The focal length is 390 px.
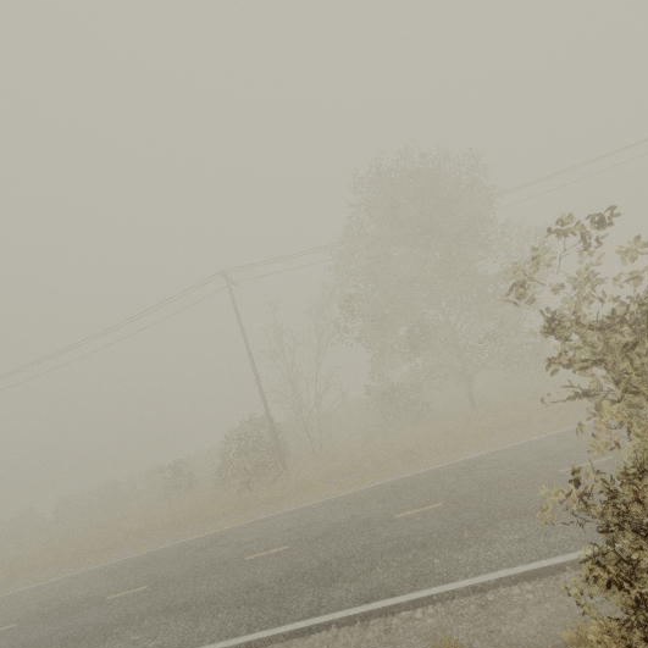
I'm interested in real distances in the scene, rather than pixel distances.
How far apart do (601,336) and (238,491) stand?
1846 centimetres

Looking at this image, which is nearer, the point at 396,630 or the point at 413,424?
the point at 396,630

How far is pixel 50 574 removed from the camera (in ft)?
58.7

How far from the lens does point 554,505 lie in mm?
9576

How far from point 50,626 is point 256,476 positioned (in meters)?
10.4

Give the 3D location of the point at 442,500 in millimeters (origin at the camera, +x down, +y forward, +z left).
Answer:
(5463, 11734, -3635)

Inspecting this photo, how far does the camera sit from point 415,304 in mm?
23849

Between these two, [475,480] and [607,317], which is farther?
[475,480]

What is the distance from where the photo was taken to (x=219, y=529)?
16.3 m

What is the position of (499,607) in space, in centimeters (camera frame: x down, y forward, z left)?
(544, 722, -337)

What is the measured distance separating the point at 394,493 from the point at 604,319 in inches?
394

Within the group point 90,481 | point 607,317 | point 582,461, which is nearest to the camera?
point 607,317

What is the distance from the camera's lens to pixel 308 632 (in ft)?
26.6

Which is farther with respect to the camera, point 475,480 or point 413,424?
point 413,424

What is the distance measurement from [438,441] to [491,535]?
8.76m

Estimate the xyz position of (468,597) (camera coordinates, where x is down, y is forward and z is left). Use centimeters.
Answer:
(558, 768, -293)

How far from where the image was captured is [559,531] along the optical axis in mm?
8574

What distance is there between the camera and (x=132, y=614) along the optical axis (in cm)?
1095

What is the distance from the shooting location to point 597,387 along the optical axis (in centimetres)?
778

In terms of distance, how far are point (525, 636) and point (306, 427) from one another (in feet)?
55.8

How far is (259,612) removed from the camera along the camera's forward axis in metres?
9.18

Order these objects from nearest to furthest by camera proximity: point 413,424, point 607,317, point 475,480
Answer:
point 607,317 < point 475,480 < point 413,424
